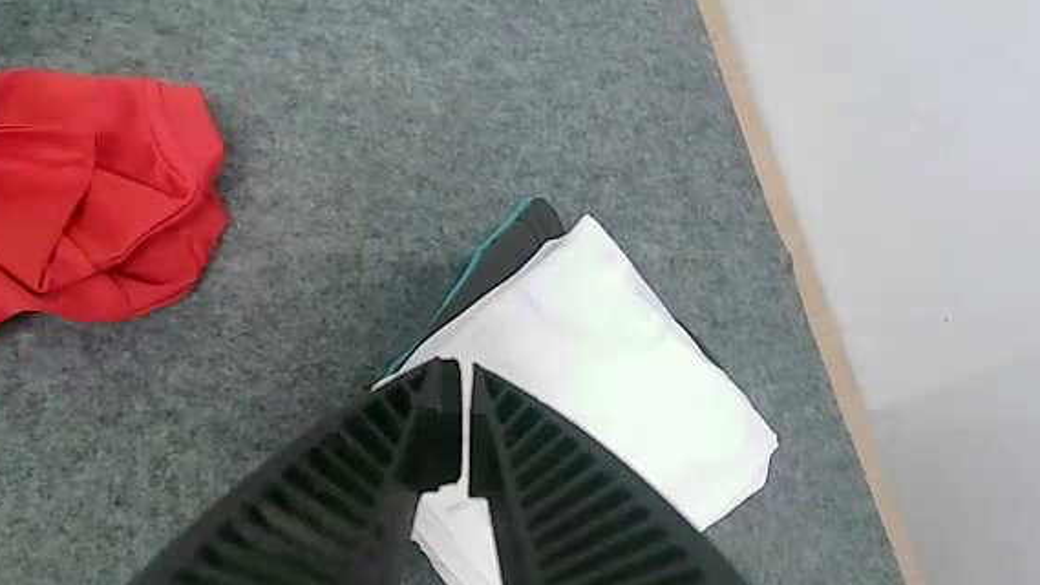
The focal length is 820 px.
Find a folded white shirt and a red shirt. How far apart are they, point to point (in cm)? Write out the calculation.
Folded white shirt: pixel (618, 377), depth ≈ 37.8 cm
Red shirt: pixel (63, 192), depth ≈ 33.7 cm
Gap in the image plane ≈ 24.6 cm
Depth gap = 37.8 − 33.7 = 4.1 cm
Total distance = √(gap in the image plane² + depth gap²) = √(24.6² + 4.1²) = 24.9 cm
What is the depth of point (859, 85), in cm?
53.7
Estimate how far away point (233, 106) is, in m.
0.407
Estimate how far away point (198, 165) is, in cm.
37.2
